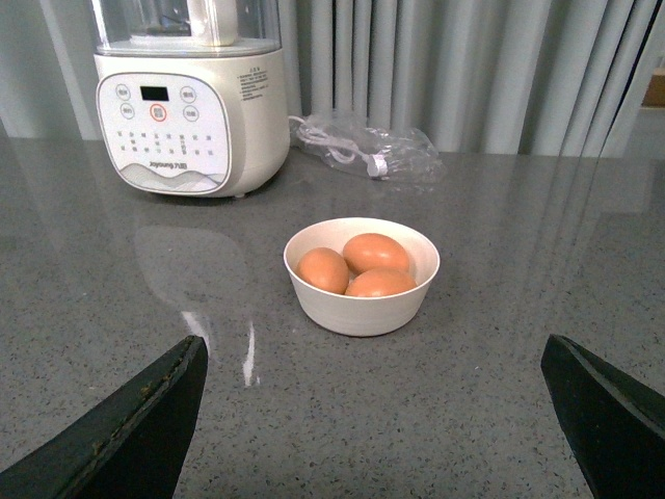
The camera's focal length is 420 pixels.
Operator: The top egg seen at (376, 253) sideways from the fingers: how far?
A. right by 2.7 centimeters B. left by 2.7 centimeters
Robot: A
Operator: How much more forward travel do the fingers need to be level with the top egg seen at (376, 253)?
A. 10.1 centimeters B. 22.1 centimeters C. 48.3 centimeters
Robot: B
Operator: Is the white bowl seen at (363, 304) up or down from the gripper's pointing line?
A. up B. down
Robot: B
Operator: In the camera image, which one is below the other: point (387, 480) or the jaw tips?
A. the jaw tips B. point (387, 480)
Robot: B
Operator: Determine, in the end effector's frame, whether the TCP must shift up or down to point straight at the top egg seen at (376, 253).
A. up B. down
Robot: B
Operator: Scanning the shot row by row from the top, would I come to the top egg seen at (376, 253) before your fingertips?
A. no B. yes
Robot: B
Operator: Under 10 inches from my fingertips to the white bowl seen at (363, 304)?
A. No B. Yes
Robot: B
